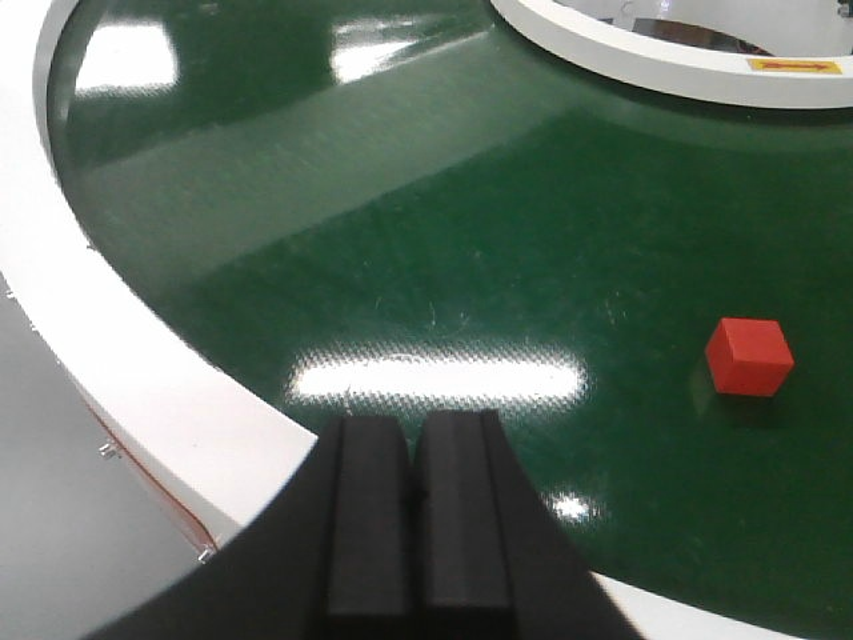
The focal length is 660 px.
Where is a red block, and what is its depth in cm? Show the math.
Pixel: (751, 360)
Edges: (747, 394), (752, 319)
Apparent size = sqrt((752 - 747)^2 + (394 - 319)^2) = 75 px
True size: about 4.7 cm
Distance = focal length * true size / apparent size = 660 * 4.7 / 75 = 41.4 cm
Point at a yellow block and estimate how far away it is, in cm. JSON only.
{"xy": [775, 66], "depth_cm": 62.0}
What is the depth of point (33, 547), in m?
1.063
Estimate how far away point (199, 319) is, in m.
0.470
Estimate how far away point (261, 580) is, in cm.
7.1
